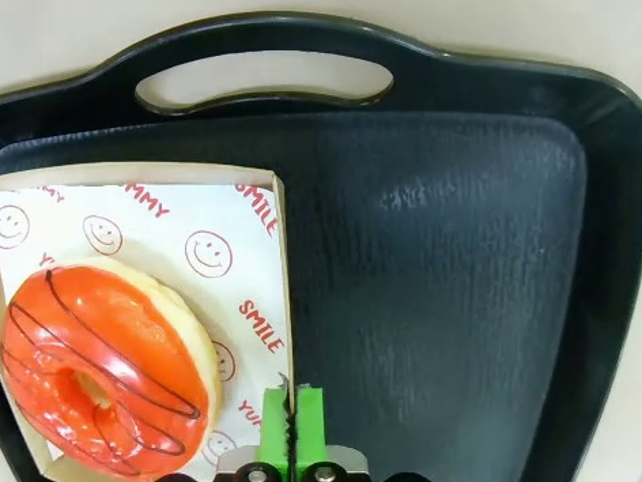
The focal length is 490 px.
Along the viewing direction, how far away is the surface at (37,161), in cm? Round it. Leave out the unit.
17
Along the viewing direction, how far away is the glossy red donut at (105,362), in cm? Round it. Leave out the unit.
14
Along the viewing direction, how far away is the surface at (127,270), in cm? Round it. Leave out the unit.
15
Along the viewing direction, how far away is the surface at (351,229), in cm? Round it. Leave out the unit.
18
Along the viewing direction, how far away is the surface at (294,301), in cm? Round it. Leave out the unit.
19
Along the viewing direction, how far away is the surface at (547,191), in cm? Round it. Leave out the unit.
18
